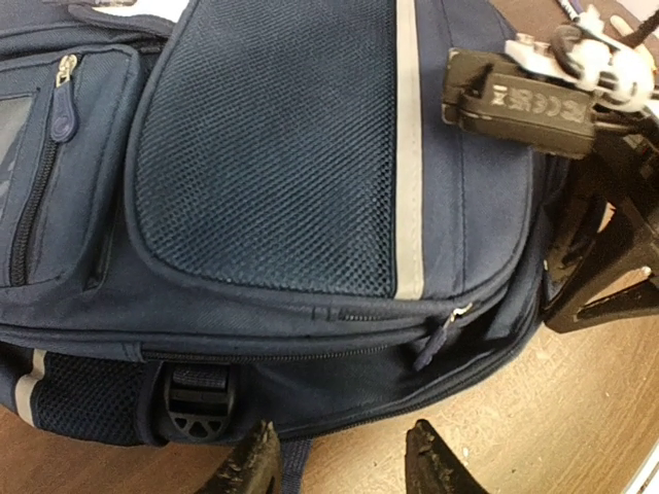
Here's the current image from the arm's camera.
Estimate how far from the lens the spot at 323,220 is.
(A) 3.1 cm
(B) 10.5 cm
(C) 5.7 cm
B
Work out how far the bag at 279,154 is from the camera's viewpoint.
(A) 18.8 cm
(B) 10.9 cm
B
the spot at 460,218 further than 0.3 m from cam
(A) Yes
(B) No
B
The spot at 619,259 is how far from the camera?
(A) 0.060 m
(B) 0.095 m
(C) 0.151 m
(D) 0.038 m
B
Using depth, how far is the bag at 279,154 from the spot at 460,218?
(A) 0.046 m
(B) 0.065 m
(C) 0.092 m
B
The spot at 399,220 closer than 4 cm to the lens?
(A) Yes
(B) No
B
